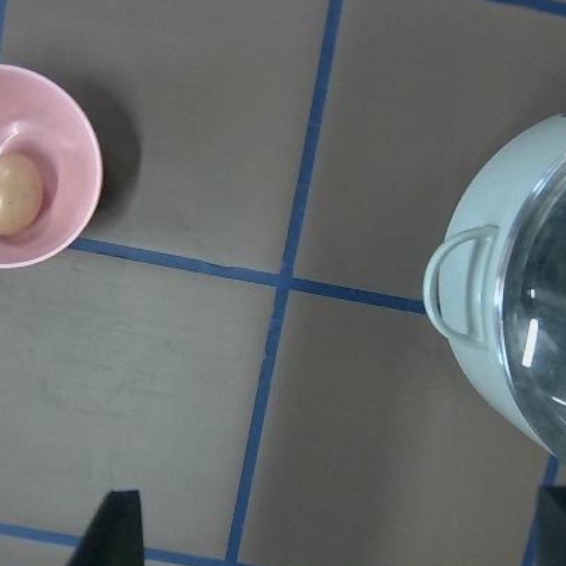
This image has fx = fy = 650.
fingertip distance (the egg): 14.9 inches
